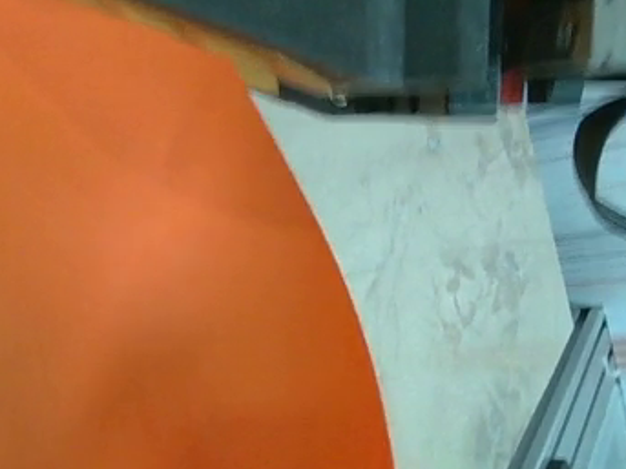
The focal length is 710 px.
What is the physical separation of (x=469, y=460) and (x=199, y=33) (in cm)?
34.5

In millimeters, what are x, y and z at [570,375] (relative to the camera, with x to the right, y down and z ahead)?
(200, 109, 558)

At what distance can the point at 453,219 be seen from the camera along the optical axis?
401 mm

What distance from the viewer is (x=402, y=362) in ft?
1.081

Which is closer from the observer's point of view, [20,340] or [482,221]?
[20,340]

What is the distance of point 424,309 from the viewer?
357 millimetres

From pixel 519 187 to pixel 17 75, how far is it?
17.54 inches

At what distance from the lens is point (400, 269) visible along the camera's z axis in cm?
34.0

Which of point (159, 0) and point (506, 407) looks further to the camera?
point (506, 407)

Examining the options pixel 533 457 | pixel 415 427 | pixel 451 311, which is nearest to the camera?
pixel 415 427

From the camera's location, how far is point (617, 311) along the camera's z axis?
0.655 meters

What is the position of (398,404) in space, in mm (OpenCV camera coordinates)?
(39, 77, 323)

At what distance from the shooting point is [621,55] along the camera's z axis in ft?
0.296

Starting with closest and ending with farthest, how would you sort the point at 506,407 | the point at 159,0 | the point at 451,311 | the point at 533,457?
1. the point at 159,0
2. the point at 451,311
3. the point at 506,407
4. the point at 533,457

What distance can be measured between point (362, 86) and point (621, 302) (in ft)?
2.081

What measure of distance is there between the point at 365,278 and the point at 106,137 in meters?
0.215

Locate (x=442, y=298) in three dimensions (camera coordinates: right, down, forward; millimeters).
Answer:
(68, 34, 376)

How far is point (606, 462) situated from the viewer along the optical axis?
60.2cm

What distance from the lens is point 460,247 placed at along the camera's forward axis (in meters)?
0.406

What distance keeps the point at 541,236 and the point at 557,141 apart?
0.122 metres

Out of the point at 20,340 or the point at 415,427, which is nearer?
the point at 20,340

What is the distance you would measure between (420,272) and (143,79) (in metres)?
0.265

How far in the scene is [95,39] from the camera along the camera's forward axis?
10.5 cm
